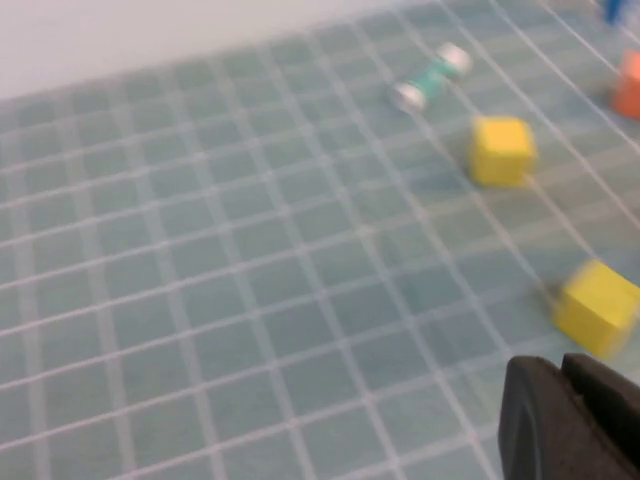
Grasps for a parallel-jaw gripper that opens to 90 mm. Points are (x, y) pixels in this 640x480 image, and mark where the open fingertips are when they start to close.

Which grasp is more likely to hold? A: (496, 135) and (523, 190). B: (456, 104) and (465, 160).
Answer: A

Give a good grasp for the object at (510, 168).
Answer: [[466, 129], [513, 202]]

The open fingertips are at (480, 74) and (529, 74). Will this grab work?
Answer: No

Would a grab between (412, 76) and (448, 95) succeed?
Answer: Yes

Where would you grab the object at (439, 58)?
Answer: [[382, 85], [469, 92]]

